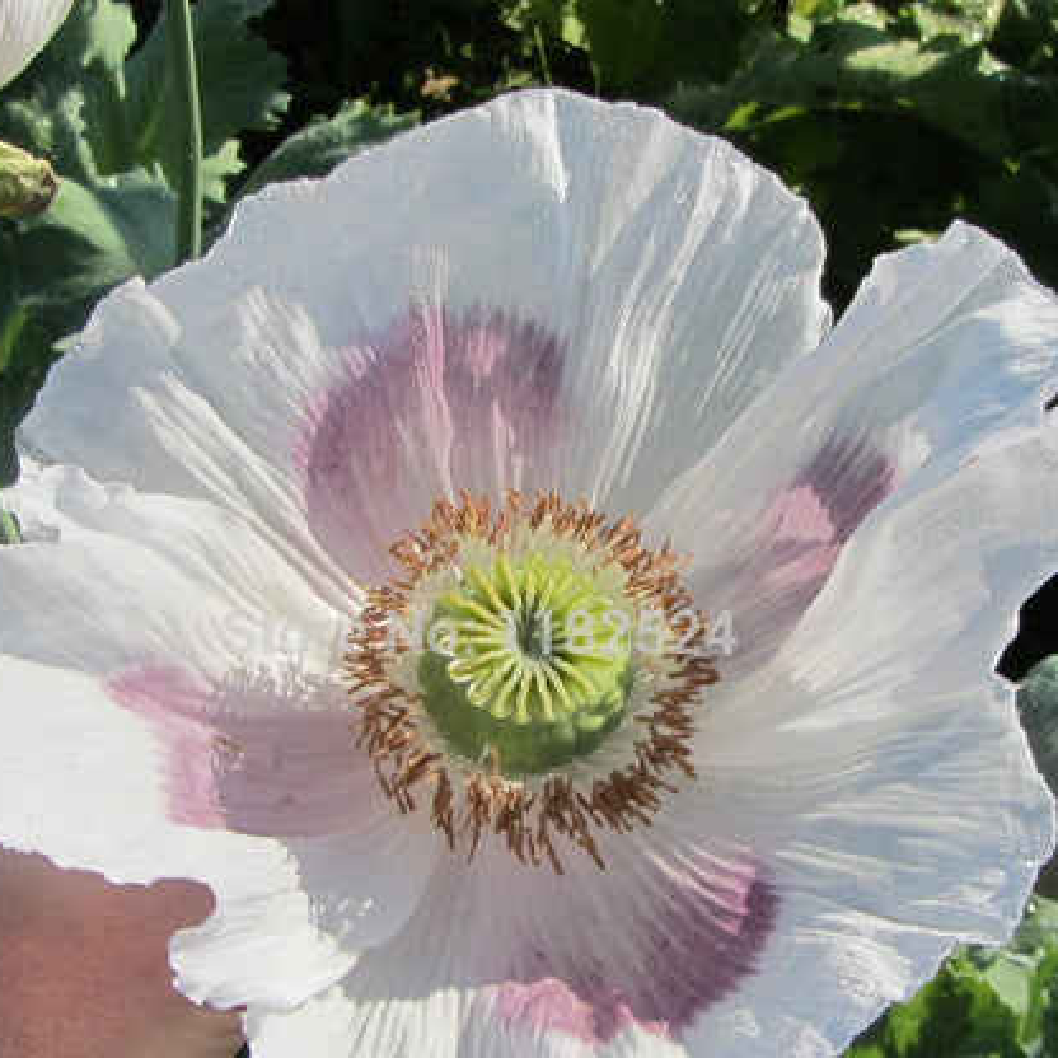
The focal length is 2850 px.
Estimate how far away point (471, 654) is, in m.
0.359
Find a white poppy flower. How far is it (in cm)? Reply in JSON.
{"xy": [532, 662], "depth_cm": 35.9}
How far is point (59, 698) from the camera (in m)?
0.332
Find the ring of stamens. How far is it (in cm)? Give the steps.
Location: (530, 675)
Opposite edges: (443, 502), (601, 860)
Size in the image = sqrt((601 - 443)^2 + (860 - 502)^2) = 391 px
Physical size ≈ 5.0 cm
Depth = focal length * physical size / size in the image = 2850 * 5.0 / 391 = 36.4 cm
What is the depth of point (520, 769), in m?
0.365
